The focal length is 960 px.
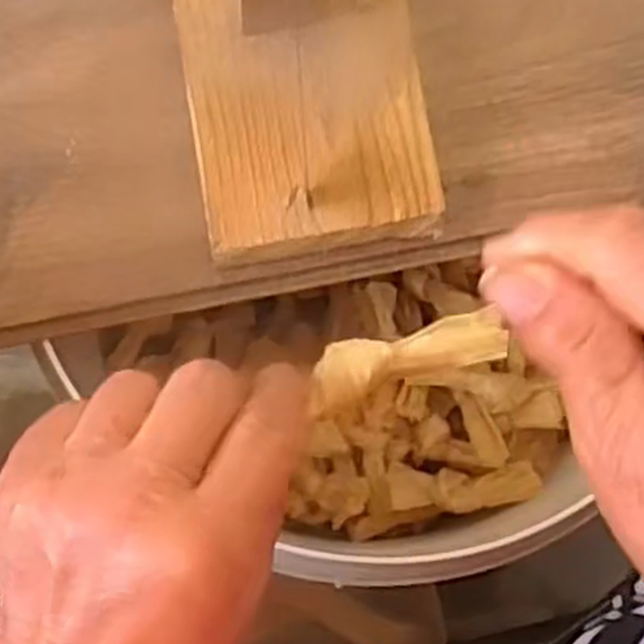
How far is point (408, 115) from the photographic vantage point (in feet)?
1.231

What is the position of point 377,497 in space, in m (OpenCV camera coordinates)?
(0.027, 0.085, 0.466)

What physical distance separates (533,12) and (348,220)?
0.397 ft

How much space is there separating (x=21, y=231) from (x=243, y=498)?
181mm

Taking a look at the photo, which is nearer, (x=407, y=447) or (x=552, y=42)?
(x=552, y=42)

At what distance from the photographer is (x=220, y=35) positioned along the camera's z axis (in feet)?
1.248

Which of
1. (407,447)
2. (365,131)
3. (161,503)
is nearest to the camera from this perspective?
(161,503)

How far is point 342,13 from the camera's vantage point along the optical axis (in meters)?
0.381

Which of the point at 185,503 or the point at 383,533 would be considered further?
the point at 383,533

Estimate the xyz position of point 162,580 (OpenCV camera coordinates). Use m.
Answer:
(-0.041, 0.067, 0.243)

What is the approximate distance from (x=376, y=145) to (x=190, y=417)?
0.503 ft

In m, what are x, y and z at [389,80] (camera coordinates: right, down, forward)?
(0.025, -0.092, 0.377)

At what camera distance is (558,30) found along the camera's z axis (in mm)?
405

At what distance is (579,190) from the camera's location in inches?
15.52

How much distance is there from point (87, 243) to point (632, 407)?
23.1 cm

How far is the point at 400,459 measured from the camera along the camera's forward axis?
47.8 centimetres

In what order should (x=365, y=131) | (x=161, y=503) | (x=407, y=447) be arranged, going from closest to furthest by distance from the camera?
(x=161, y=503) < (x=365, y=131) < (x=407, y=447)

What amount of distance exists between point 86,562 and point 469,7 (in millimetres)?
270

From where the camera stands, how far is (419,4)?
402mm

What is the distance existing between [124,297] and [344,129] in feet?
0.354

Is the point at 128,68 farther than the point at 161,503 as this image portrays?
Yes

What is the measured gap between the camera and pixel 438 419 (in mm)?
475

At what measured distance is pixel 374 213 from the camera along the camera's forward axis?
14.43 inches
